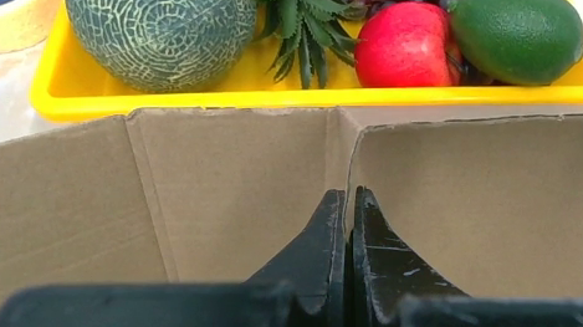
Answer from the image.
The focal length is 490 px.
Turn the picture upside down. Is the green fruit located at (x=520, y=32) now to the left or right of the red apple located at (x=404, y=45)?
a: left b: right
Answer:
a
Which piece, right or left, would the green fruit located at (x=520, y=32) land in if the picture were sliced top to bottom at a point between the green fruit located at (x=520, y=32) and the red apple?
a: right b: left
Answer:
a
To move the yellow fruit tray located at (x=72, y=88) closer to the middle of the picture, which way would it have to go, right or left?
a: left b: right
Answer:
b
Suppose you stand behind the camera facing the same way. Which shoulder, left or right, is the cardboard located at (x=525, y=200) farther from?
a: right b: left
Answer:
b
